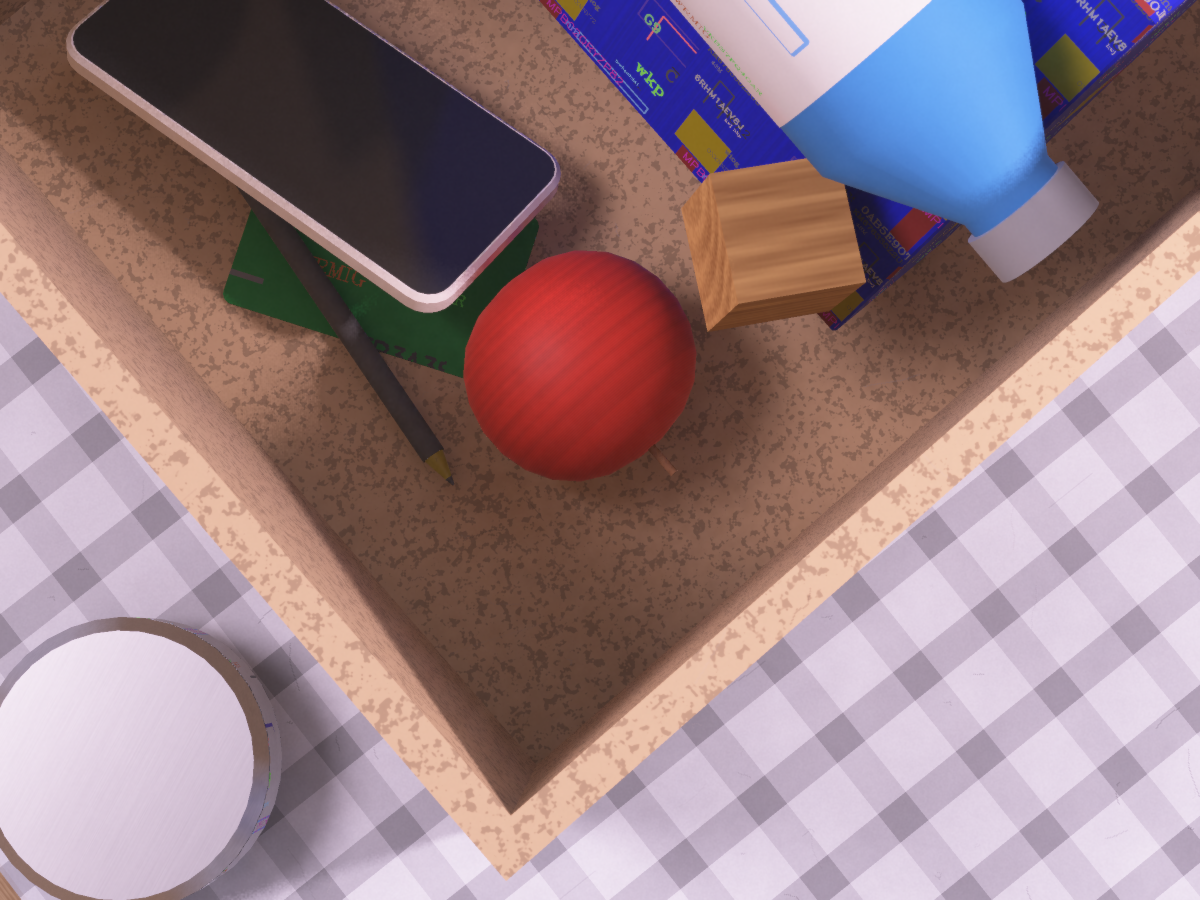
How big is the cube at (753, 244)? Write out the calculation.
Real size ≈ 4.7 cm
Endpoints: (692, 258), (852, 224)
Apparent size = sqrt((852 - 692)^2 + (258 - 224)^2) = 164 px
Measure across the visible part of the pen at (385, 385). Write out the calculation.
Real size ≈ 10.3 cm
Endpoints: (263, 205), (453, 484)
Apparent size = sqrt((453 - 263)^2 + (484 - 205)^2) = 338 px
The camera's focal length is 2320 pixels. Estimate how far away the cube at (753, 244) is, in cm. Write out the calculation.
Distance = focal length * real size / apparent size = 2320 * 4.7 / 164 = 66.5 cm
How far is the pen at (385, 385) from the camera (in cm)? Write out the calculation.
Distance = focal length * real size / apparent size = 2320 * 10.3 / 338 = 70.7 cm
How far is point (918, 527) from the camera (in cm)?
70.8
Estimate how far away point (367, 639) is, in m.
0.505
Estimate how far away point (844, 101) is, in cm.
53.7
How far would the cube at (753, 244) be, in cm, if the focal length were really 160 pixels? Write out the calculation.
Distance = focal length * real size / apparent size = 160 * 4.7 / 164 = 4.6 cm
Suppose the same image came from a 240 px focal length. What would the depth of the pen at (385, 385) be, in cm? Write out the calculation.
Distance = focal length * real size / apparent size = 240 * 10.3 / 338 = 7.3 cm
